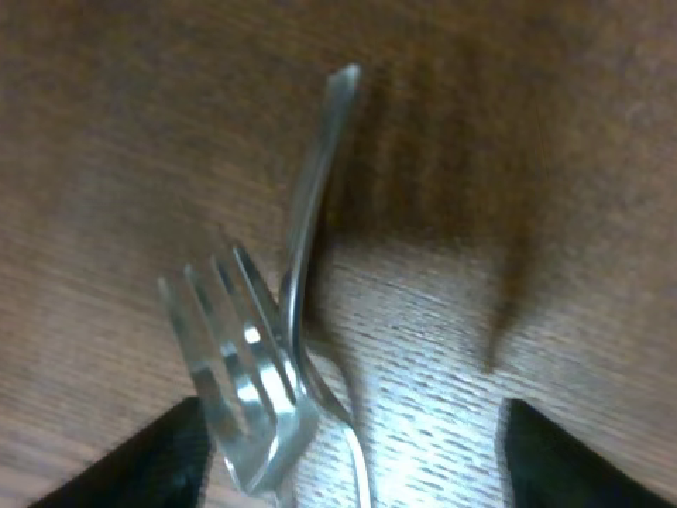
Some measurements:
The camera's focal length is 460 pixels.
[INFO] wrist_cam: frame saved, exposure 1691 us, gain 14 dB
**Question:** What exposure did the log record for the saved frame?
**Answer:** The log recorded an exposure of 1691 us.

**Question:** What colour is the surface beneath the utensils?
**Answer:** brown

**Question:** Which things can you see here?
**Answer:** a fork, another slim metal utensil, a wooden surface, dark gripper tips

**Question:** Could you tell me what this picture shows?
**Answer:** A metal fork and another slim, shiny utensil are close together above a brown wooden surface, with dark gripper tips at the bottom edge.

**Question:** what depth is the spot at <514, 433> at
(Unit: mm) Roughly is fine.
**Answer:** 85

